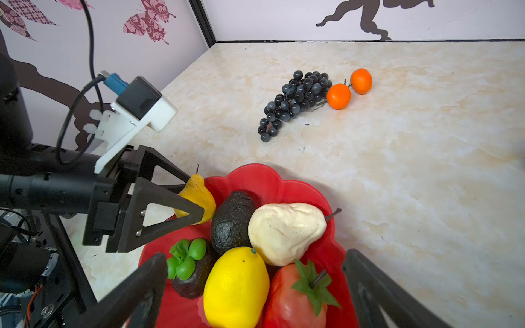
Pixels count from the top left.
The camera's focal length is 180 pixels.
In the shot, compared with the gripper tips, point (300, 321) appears lower.
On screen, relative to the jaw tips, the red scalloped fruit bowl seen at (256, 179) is higher.
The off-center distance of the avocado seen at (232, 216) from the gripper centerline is 3.1 centimeters left.
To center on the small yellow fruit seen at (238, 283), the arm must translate left.
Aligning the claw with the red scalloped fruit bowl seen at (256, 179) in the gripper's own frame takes 0.2 centimeters left and 6.1 centimeters down.
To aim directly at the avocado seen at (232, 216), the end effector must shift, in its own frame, down.
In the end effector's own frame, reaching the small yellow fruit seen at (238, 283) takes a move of 1.8 centimeters left, 8.7 centimeters down and 4.2 centimeters forward.
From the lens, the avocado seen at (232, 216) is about 23.1 centimeters away.
